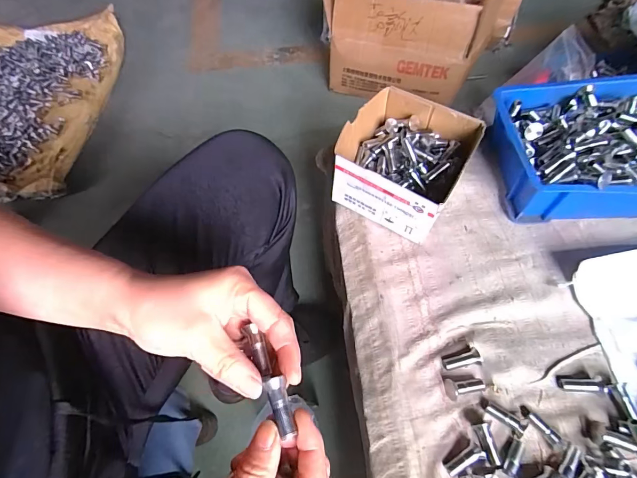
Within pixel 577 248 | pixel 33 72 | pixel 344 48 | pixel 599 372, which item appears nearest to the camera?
pixel 599 372

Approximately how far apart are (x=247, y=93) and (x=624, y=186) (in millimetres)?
1044

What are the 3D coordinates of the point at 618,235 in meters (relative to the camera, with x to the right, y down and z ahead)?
(0.368, -0.004, 0.447)

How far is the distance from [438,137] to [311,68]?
834mm

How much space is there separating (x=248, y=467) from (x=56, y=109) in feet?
3.98

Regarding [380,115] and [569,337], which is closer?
[569,337]

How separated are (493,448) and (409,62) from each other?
878mm

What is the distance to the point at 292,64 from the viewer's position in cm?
118.4

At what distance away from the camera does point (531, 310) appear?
401mm

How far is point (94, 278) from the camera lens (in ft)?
0.77

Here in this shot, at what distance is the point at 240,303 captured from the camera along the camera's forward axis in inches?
9.26

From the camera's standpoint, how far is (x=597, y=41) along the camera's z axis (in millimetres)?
1218

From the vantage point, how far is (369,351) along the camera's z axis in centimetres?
38.5

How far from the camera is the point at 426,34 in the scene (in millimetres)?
875

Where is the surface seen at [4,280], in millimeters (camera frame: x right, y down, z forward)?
(-208, 27, 242)

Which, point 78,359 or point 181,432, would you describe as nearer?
point 78,359

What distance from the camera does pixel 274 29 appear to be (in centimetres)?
136.0

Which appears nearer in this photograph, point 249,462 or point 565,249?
point 249,462

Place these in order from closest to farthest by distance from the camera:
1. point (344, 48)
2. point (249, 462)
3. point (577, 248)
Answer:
point (249, 462), point (577, 248), point (344, 48)

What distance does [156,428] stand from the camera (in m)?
0.43

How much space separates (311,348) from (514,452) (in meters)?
0.38

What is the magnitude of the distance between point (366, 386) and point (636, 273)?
327 millimetres

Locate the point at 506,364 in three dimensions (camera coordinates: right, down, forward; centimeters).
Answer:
(18.9, 12.6, 36.7)
